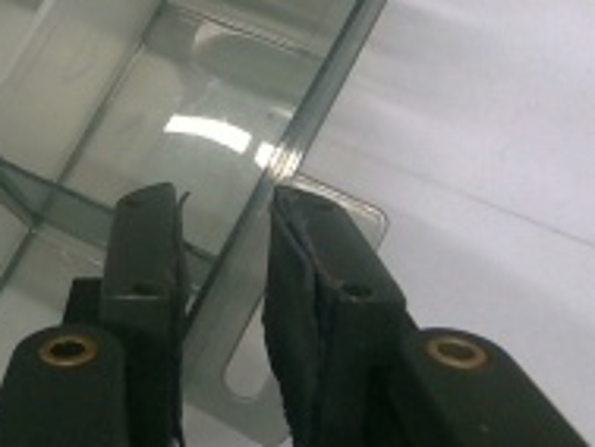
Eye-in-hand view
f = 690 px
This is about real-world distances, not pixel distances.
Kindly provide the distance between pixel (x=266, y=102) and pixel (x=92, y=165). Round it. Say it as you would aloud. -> Four centimetres.
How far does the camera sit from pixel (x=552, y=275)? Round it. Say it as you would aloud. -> Fifteen centimetres.
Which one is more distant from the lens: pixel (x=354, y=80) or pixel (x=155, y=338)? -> Pixel (x=354, y=80).
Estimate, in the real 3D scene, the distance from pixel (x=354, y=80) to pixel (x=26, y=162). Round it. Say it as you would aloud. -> Eight centimetres.
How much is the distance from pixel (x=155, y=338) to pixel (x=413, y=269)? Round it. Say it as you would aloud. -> Eight centimetres.
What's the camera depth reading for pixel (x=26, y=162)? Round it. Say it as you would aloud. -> Thirteen centimetres.
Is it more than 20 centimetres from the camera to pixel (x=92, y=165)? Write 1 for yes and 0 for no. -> 0
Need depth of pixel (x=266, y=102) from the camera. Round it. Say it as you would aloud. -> Sixteen centimetres.
